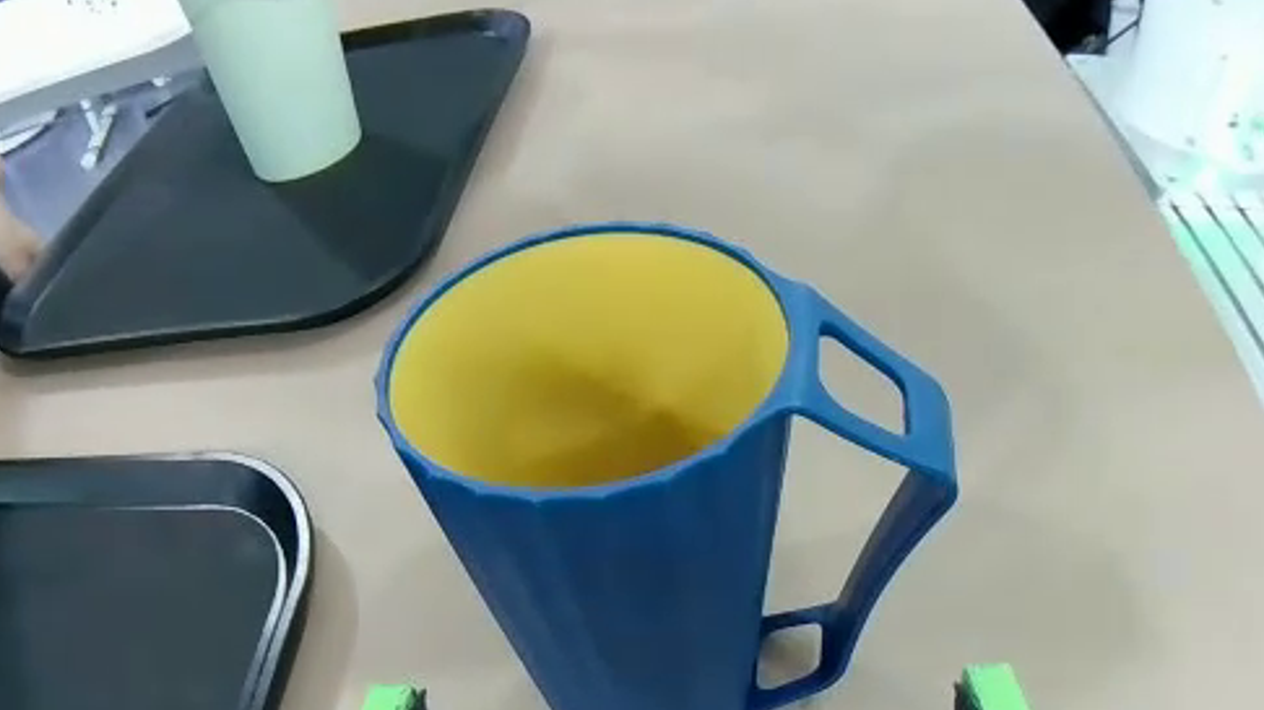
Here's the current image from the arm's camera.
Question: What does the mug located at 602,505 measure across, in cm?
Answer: ~9.0 cm

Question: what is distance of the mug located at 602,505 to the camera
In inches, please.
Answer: ~5.8 in

